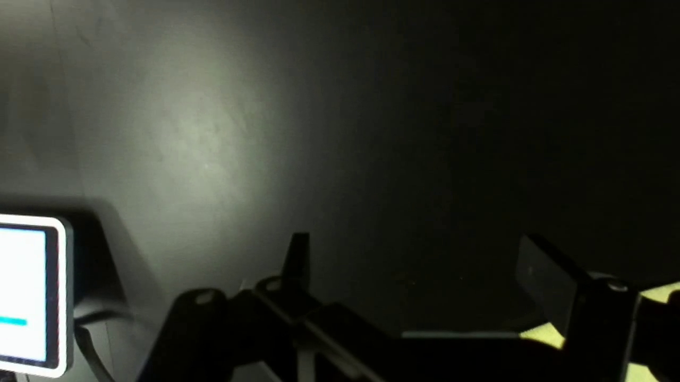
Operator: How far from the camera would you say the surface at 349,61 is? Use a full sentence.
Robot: From the lens, the surface at 349,61 is about 37.5 centimetres away.
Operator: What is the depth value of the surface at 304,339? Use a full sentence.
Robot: The range from the camera to the surface at 304,339 is 9.2 centimetres.
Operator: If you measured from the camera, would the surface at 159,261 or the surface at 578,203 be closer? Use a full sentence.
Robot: Of the surface at 159,261 and the surface at 578,203, the lower depth value goes to the surface at 578,203.
